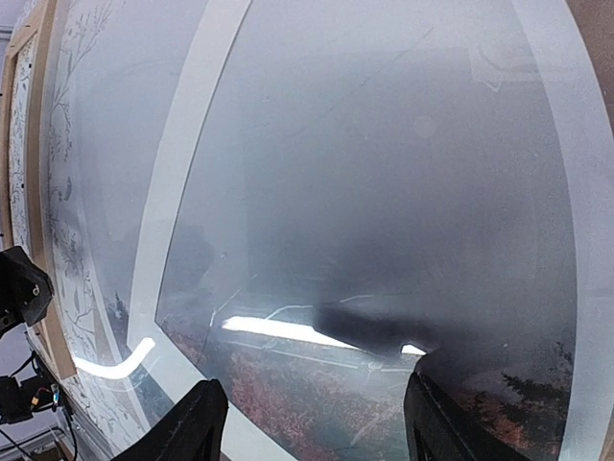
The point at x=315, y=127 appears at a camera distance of 10.0 centimetres.
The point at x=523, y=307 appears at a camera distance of 7.6 centimetres.
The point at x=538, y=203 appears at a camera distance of 7.1 centimetres.
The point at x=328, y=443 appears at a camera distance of 11.8 centimetres.
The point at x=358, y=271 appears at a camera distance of 10.0 centimetres.
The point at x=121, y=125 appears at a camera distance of 16.0 centimetres.
